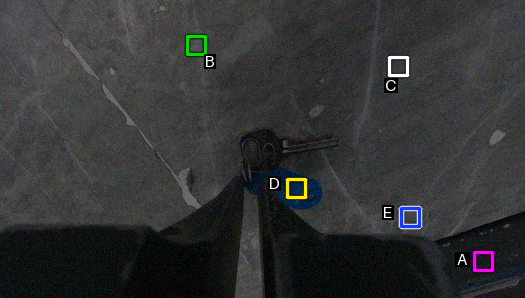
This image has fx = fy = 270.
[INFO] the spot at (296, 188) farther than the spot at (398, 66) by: 3.0 cm
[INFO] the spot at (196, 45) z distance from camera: 11.6 cm
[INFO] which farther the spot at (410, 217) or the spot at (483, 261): the spot at (483, 261)
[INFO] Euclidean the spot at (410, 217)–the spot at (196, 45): 16.8 cm
